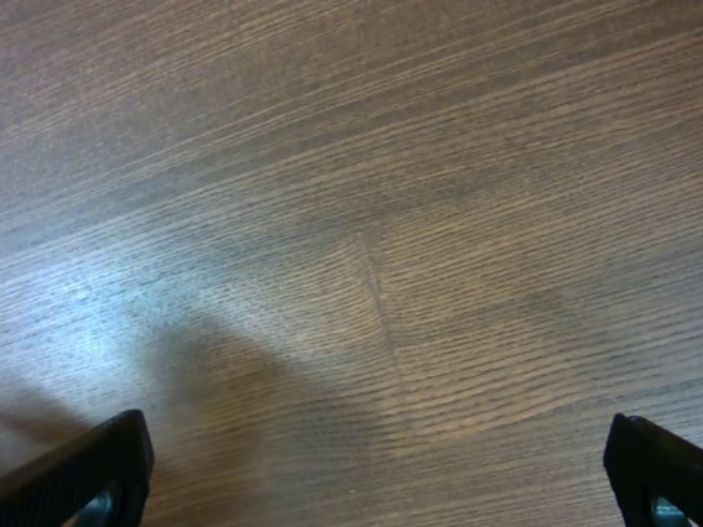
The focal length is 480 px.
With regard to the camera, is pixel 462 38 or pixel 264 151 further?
pixel 264 151

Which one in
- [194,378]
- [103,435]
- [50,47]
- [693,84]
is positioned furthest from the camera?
[50,47]

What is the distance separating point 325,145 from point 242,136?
43 mm

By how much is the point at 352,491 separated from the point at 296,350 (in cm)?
7.0

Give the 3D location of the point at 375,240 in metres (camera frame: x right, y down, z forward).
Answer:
(0.012, -0.010, 0.219)

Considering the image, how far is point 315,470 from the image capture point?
225mm

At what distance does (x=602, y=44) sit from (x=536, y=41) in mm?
28

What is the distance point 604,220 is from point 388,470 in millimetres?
147

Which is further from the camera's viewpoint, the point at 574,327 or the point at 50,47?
the point at 50,47

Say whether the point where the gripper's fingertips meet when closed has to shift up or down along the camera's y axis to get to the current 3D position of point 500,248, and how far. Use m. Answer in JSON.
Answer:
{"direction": "up", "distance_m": 0.041}

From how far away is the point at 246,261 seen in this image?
0.23 meters

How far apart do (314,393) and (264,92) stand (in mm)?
146

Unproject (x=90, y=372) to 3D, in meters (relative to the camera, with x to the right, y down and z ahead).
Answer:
(-0.133, 0.056, 0.254)

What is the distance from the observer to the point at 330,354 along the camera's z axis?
22.4cm

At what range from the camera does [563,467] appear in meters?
0.20

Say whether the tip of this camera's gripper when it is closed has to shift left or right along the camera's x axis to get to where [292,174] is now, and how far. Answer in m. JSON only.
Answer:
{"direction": "left", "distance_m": 0.035}

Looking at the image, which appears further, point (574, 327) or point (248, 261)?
point (248, 261)

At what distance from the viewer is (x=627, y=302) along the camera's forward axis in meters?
0.19

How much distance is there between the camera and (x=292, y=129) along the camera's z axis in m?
0.23

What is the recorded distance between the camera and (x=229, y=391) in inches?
9.28

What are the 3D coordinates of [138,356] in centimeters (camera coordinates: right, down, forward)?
(-10.6, 4.7, 24.8)

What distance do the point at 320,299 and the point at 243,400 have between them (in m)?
0.06

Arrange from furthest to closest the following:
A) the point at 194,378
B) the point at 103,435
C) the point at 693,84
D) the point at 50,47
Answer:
1. the point at 50,47
2. the point at 194,378
3. the point at 693,84
4. the point at 103,435

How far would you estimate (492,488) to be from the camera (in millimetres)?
205

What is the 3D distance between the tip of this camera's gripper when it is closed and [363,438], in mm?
133

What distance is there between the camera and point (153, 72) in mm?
248

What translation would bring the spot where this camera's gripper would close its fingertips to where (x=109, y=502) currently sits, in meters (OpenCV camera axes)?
(-0.049, 0.007, -0.010)
